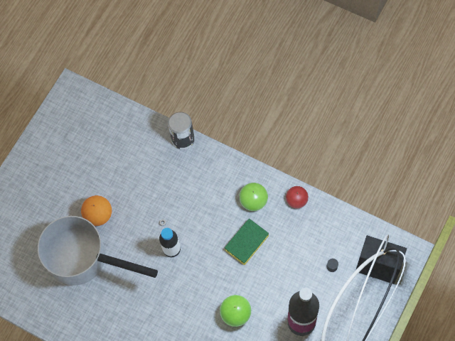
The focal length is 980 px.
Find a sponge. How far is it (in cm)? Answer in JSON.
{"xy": [247, 241], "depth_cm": 266.9}
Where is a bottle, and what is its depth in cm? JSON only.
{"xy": [303, 312], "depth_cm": 239.9}
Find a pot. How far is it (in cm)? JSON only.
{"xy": [78, 252], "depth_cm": 269.8}
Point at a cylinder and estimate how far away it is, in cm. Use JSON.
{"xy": [332, 265], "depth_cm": 263.0}
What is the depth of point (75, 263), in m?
2.69
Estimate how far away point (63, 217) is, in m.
2.64
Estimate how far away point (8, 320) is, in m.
2.64
